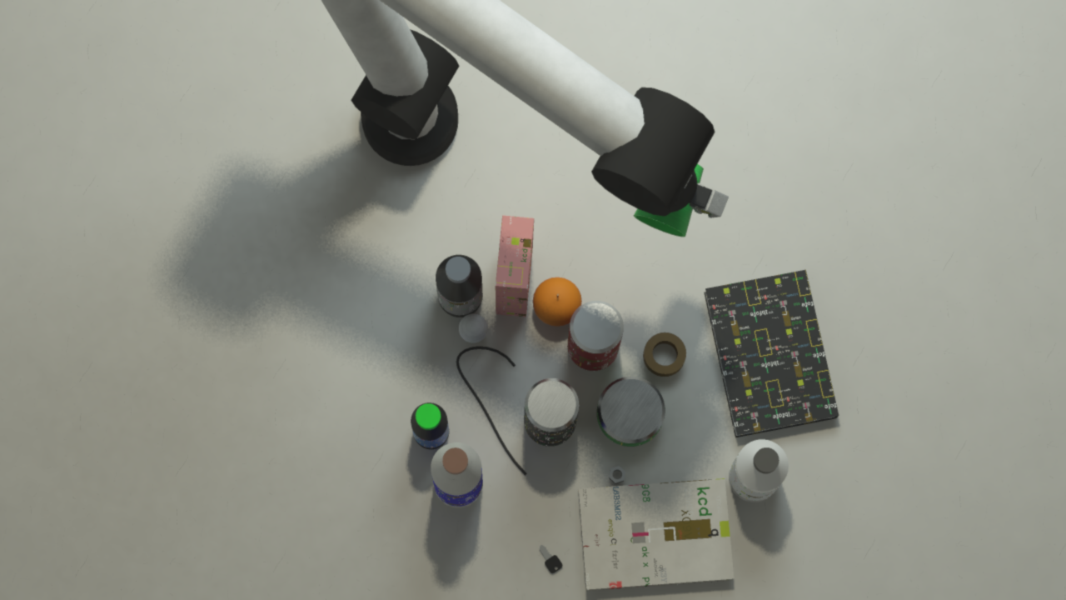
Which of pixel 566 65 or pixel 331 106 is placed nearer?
pixel 566 65

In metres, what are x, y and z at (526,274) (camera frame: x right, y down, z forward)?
(-0.008, -0.031, 2.722)

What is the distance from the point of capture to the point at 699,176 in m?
2.61

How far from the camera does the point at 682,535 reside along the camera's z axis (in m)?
2.79

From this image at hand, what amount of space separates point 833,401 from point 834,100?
404mm

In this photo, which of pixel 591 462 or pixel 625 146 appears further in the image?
pixel 591 462

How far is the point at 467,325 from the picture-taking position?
9.296 ft

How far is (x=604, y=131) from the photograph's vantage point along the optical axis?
93.55 inches

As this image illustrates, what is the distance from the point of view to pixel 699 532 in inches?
110.05

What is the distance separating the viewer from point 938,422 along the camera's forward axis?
2850 mm

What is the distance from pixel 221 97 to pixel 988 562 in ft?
3.76

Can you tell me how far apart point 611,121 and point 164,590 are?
2.874 feet

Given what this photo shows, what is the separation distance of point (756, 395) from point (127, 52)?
0.93m

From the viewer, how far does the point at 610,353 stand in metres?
2.77

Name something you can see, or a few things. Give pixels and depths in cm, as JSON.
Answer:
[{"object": "bottle", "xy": [457, 475], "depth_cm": 265.4}]

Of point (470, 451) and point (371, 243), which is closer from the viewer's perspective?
point (470, 451)

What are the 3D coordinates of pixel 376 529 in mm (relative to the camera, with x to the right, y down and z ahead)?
(-195, 287, 2811)

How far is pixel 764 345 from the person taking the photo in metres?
2.85
